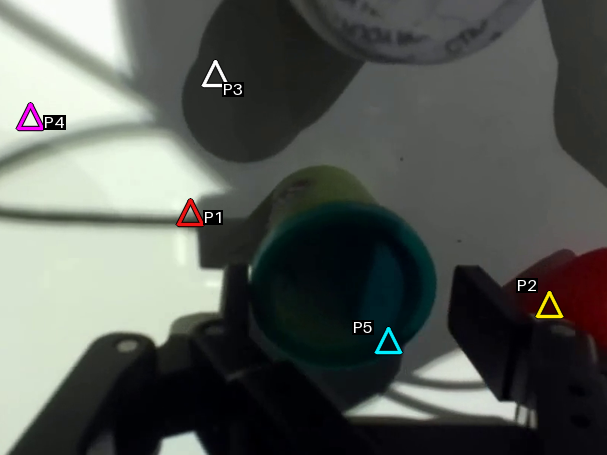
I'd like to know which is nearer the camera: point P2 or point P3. Point P3.
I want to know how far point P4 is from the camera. About 176 millimeters.
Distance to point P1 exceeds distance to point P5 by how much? About 36 millimeters.
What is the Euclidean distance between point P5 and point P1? About 83 millimeters.
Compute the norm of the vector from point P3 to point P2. About 141 millimeters.
